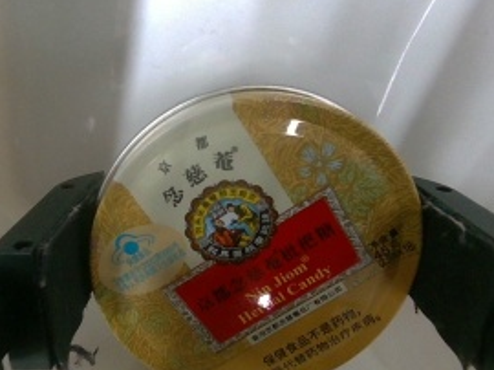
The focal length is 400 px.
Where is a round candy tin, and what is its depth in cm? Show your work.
Position in the image: (257, 240)
Edge pixels: (92, 240), (419, 240)
Size in the image = 419 − 92 = 327 px
Actual size ≈ 6.5 cm
Distance from the camera = focal length × actual size ÷ size in the image = 400 × 6.5 ÷ 327 = 8.0 cm
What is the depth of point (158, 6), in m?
0.096
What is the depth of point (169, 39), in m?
0.101
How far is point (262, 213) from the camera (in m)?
0.075
